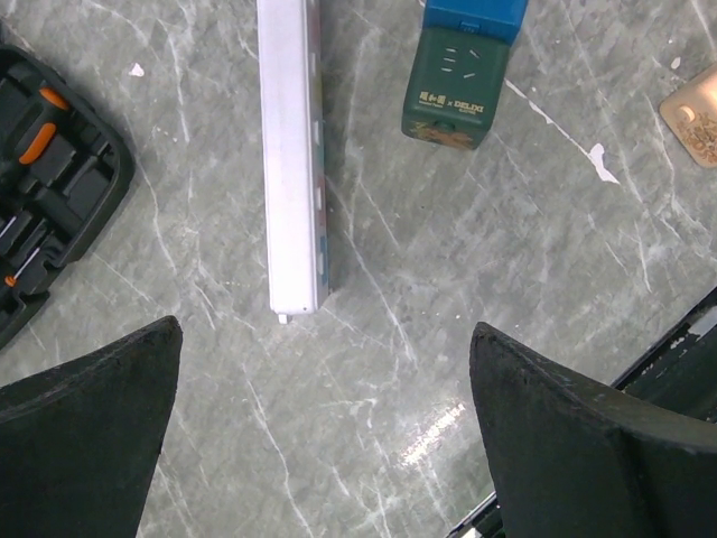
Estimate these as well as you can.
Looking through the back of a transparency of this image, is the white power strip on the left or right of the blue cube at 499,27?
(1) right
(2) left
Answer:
(1) right
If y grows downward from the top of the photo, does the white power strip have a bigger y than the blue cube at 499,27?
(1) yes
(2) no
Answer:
(1) yes
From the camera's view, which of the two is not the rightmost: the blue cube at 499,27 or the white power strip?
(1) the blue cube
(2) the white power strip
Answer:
(2) the white power strip
